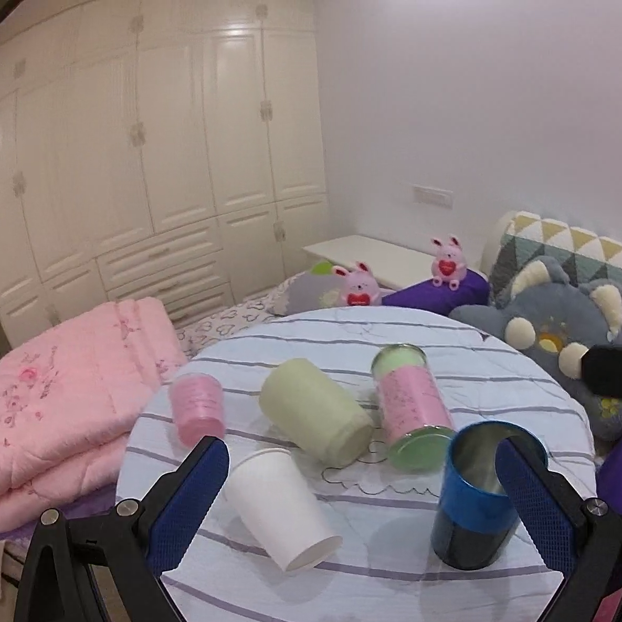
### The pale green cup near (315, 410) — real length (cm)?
12.1 cm

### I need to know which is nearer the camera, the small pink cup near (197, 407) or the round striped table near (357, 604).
the round striped table

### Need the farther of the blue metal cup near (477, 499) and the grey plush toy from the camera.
the grey plush toy

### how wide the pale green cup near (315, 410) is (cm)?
7.2 cm

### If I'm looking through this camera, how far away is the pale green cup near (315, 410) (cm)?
29.0 cm

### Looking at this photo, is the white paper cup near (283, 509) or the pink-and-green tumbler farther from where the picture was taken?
the pink-and-green tumbler

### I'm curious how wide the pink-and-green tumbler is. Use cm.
5.8 cm

